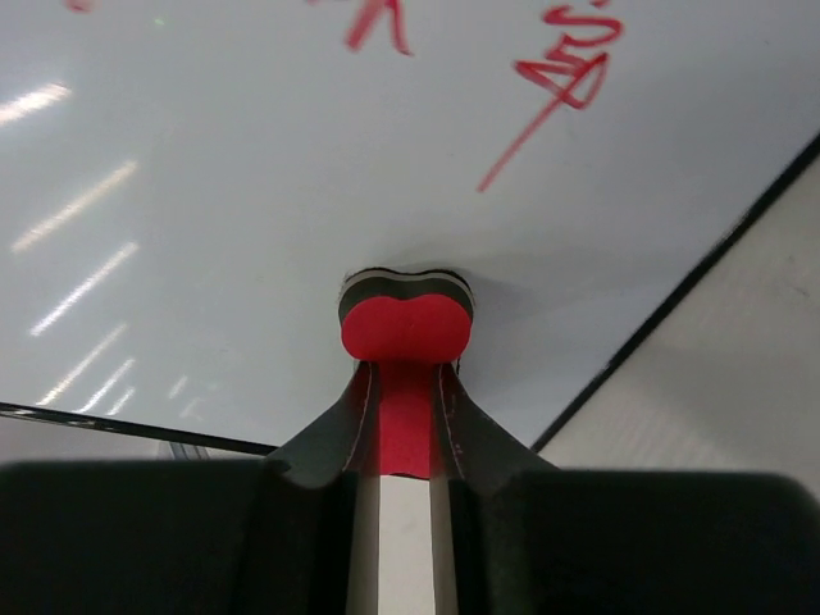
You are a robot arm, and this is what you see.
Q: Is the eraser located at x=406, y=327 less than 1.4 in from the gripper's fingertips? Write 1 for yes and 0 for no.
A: 1
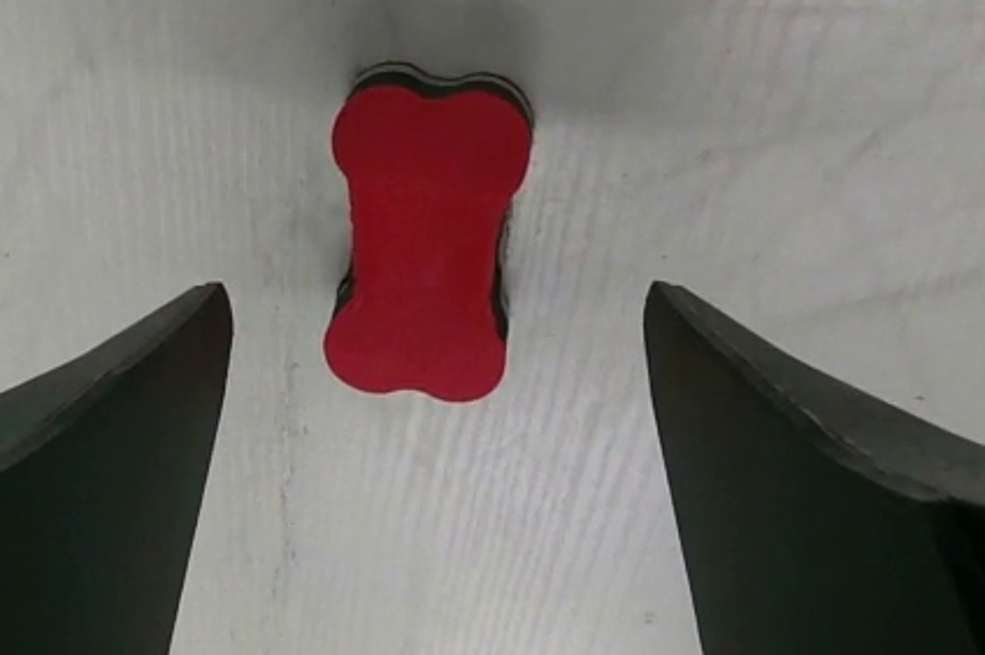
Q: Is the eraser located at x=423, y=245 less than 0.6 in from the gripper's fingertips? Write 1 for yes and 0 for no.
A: 0
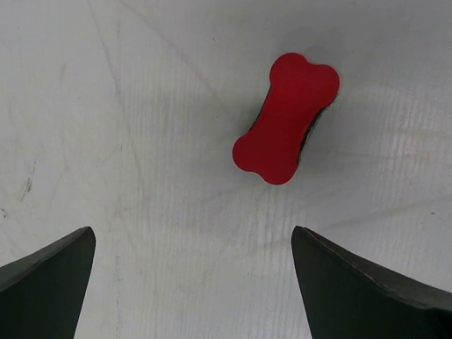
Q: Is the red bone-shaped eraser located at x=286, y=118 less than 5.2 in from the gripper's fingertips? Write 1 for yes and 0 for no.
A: 1
